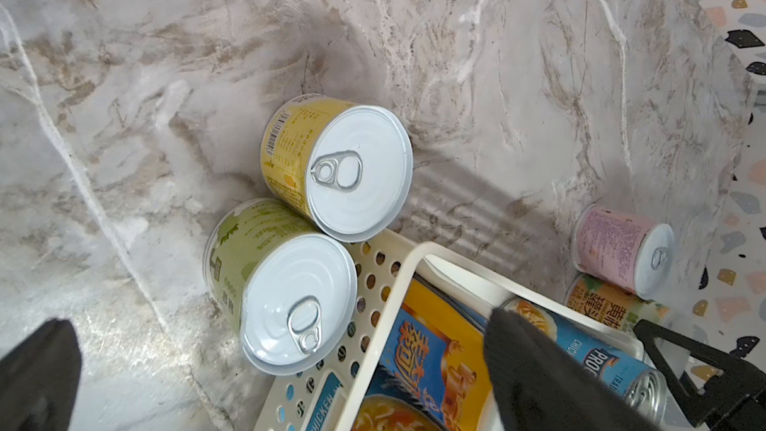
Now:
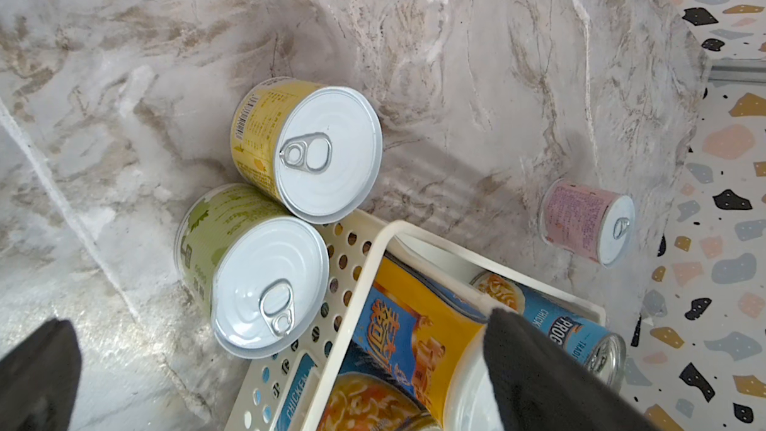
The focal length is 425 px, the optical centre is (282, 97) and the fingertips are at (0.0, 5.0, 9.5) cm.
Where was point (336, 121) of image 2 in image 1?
[367, 140]
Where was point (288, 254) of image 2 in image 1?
[316, 271]
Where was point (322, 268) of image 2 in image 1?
[350, 286]
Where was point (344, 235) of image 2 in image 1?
[372, 255]
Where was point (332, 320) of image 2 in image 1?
[359, 340]
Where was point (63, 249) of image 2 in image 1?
[98, 257]
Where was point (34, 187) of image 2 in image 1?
[73, 195]
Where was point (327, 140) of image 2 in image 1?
[358, 158]
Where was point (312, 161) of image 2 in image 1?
[342, 178]
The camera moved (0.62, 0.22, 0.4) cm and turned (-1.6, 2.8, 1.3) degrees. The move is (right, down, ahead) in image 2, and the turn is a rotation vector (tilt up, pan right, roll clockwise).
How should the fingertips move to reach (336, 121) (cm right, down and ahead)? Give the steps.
In image 1: (367, 140)
Lens distortion: small
Corrected for the turn = (367, 140) rotated by (1.6, -2.8, -1.3) degrees = (346, 126)
Shift in x = 346 - 336 = 10 px
Pixels from centre = 346 - 282 = 64 px
Depth = (focal length * move right - pixels from centre * move ahead) / shift = (425 * 0.62 - 64 * 0.4) / 10 = (263.5 - 25.6) / 10 = 237.9 / 10 = 23.8 cm
Right of the camera = (x - centre x) * depth / focal length = (336 - 282) * 23.8 / 425 = 3.0 cm
Down from the camera = (y - centre y) * depth / focal length = (121 - 97) * 23.8 / 425 = 1.3 cm
Offset = (right, down, depth) - fingertips = (3.0, 1.3, 23.8) - (0.0, 5.0, 9.5) = (3.0, -3.7, 14.3) cm
If I closed now, would that point be between the fingertips? no
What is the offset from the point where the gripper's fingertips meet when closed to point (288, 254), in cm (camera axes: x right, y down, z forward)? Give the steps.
In image 1: (316, 271)
Lens distortion: small
Corrected for the turn = (316, 271) rotated by (1.6, -2.8, -1.3) degrees = (299, 256)
Shift in x = 299 - 288 = 11 px
Pixels from centre = 299 - 282 = 17 px
Depth = (focal length * move right - pixels from centre * move ahead) / shift = (425 * 0.62 - 17 * 0.4) / 11 = (263.5 - 6.8) / 11 = 256.7 / 11 = 23.3 cm
Right of the camera ~ 0.3 cm
Down from the camera ~ 8.1 cm
Offset = (right, down, depth) - fingertips = (0.3, 8.1, 23.3) - (0.0, 5.0, 9.5) = (0.3, 3.1, 13.8) cm
If I closed now, would that point be between the fingertips? no
